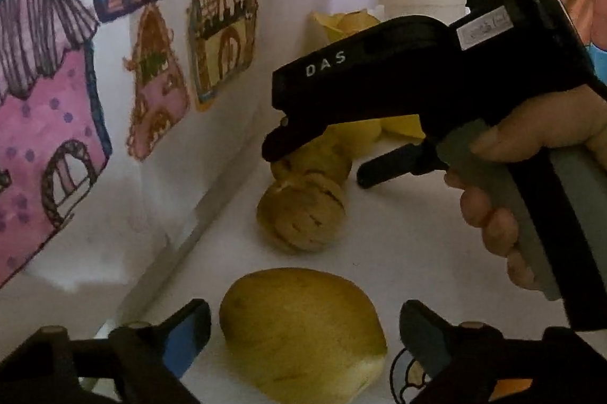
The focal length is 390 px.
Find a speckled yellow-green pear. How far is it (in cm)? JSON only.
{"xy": [302, 332], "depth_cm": 12.7}
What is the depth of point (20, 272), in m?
0.092
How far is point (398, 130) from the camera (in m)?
0.350
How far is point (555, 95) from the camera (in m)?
0.119
